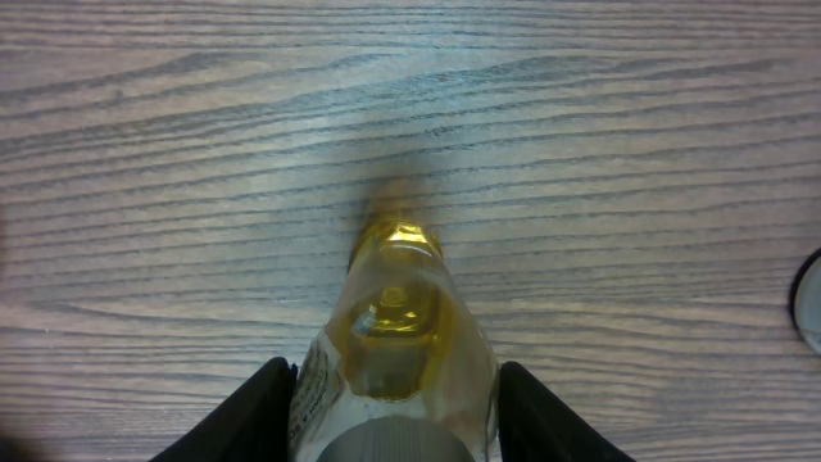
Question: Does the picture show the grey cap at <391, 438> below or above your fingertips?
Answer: In the picture, the grey cap at <391, 438> is below the fingertips.

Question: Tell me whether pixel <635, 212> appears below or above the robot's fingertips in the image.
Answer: In the image, pixel <635, 212> is above the robot's fingertips.

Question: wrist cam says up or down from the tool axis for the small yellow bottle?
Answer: In image space, the end effector points at the small yellow bottle after moving up.

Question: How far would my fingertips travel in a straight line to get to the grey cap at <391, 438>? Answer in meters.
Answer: Measured at the fingertips, my distance to the grey cap at <391, 438> is 0.029 m.

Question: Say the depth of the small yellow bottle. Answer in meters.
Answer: Looking through the camera, the small yellow bottle is about 0.079 m away.

